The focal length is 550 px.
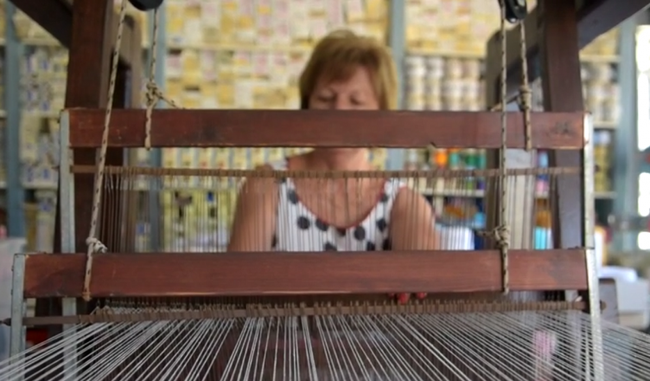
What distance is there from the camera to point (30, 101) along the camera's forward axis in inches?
103

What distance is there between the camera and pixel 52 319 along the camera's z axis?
0.57 metres

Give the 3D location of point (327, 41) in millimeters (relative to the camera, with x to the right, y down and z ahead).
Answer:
(4, -284, 1058)

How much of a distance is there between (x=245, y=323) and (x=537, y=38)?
57 cm

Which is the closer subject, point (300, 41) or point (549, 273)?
point (549, 273)

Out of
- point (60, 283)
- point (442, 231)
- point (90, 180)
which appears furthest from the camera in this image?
point (442, 231)

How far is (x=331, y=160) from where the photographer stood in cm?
112

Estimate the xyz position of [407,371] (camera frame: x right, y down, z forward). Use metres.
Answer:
(0.08, 0.18, 0.56)

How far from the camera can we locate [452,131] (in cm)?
64

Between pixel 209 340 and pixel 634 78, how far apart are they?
9.75 feet

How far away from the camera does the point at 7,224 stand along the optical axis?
2.65 meters

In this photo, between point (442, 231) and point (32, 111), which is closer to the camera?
point (442, 231)

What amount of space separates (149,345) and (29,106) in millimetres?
2440

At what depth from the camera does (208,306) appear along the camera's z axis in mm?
641

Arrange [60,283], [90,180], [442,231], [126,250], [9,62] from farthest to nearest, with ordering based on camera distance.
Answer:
[9,62] → [442,231] → [126,250] → [90,180] → [60,283]

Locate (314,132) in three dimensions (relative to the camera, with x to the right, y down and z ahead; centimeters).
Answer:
(-1, -7, 64)

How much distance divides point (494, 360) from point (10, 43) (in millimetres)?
2743

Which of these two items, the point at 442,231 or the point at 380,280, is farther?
the point at 442,231

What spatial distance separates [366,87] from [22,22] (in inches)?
87.5

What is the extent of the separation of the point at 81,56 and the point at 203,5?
84.6 inches

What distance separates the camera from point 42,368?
516 mm

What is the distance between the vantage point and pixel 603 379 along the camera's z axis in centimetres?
51

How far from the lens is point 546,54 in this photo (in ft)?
2.54
